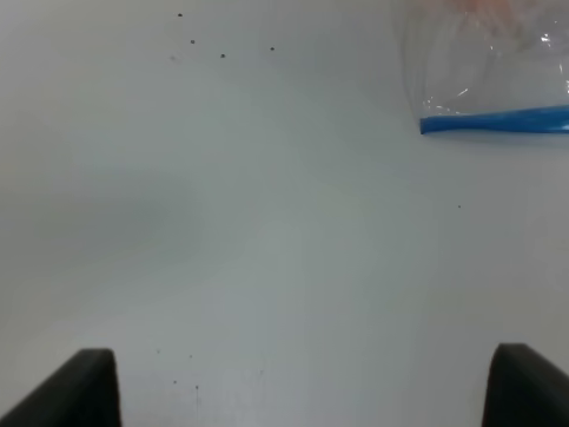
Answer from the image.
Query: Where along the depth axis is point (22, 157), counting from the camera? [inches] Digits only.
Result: 16.5
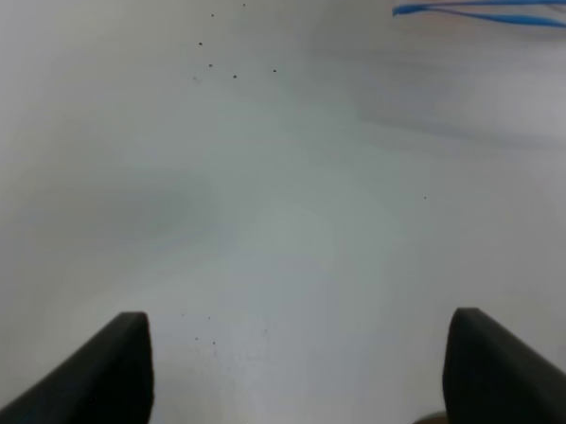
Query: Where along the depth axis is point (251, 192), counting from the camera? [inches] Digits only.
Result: 16.1
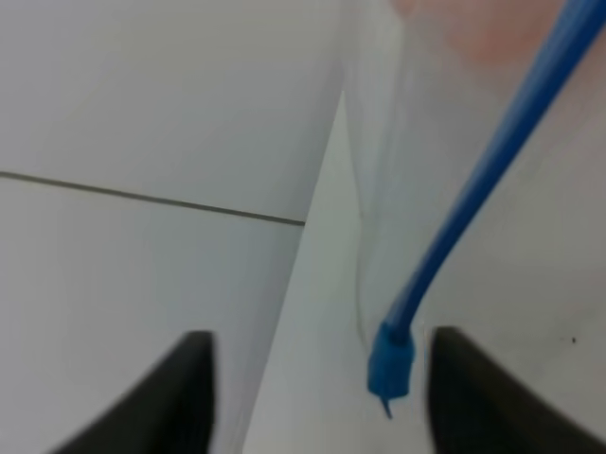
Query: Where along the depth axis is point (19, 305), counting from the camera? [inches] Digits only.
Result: 13.2
